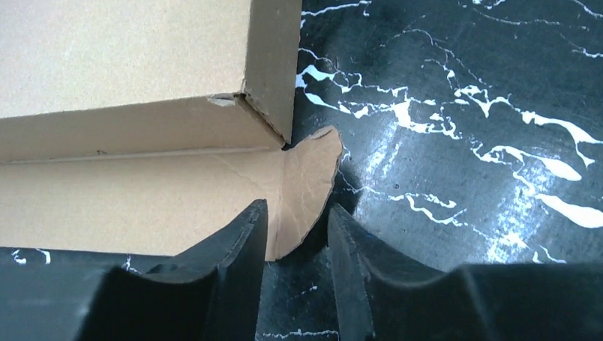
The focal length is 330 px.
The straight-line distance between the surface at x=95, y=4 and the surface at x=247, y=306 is 16.4 centimeters.
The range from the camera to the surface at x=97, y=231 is 19.2 centimeters.
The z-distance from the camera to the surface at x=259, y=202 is 14.3 centimeters.
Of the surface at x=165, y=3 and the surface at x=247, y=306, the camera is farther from the surface at x=165, y=3.
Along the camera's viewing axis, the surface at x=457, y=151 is 15.4 centimeters out.
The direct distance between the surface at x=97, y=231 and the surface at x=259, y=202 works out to 11.7 centimeters.
